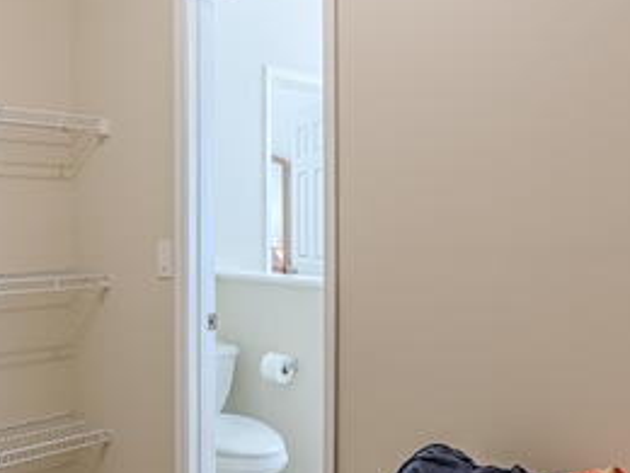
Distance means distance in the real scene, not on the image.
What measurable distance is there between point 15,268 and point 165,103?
36.7 inches

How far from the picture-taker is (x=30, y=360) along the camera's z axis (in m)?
2.71

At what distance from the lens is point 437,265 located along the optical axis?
1.65 meters

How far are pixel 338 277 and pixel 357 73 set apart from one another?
20.6 inches

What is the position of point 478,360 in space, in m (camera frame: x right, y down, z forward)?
(0.35, 0.27, 1.59)

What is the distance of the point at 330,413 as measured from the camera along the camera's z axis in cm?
187

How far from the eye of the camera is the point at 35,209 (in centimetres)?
272

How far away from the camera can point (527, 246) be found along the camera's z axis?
1.51 meters

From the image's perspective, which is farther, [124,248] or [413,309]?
[124,248]

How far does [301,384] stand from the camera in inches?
123

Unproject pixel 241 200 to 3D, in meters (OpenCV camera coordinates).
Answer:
(-0.38, -0.18, 3.45)

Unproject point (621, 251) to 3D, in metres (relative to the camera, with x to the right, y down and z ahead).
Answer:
(0.57, 0.03, 1.38)

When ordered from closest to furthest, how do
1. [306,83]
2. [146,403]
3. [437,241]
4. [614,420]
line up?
1. [614,420]
2. [437,241]
3. [146,403]
4. [306,83]

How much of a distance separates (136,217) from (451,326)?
132cm

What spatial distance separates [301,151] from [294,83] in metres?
0.41

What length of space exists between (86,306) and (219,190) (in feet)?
2.91

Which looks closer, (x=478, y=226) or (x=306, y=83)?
(x=478, y=226)

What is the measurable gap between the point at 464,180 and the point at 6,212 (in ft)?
6.07

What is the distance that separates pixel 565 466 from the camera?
4.77 feet

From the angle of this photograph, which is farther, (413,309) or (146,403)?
(146,403)

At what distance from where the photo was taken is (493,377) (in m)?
1.56

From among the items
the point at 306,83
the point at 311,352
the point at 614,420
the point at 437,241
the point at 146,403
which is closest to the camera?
the point at 614,420

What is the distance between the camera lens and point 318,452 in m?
3.09
